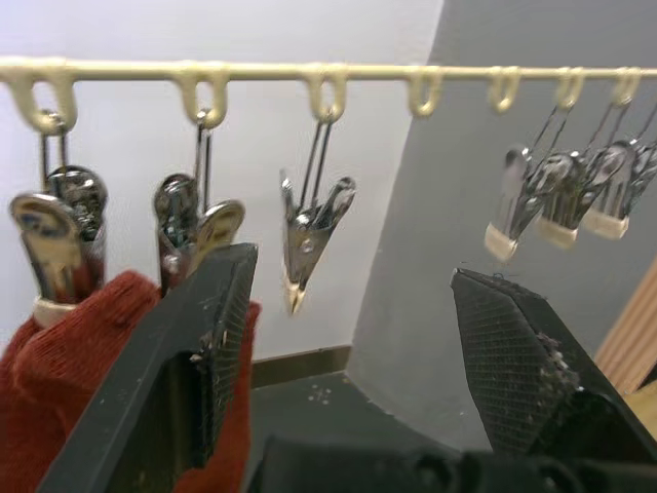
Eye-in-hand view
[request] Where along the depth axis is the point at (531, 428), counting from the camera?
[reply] around 69 millimeters
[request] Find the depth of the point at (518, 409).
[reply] around 72 millimeters
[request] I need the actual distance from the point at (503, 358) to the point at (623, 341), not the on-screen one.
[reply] around 471 millimeters
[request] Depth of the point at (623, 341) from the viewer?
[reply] around 439 millimeters
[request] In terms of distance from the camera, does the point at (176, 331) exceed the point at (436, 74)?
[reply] no
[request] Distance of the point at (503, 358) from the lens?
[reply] around 78 millimeters
